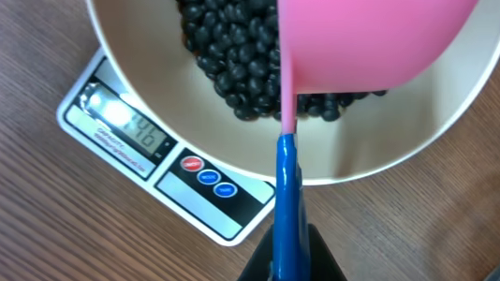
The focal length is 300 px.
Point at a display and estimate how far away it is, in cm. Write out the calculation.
Pixel: (104, 103)
Edge pixels: (90, 95), (158, 144)
Span in pixels = sqrt((158 - 90)^2 + (144 - 95)^2) = 84 px
True span: about 5.2 cm
Distance = focal length * true span / span in pixels = 300 * 5.2 / 84 = 18.6 cm
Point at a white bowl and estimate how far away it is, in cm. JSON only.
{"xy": [389, 125], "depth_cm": 15.4}
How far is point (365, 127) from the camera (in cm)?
16.5
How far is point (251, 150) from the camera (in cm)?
14.5
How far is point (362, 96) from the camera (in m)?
0.18
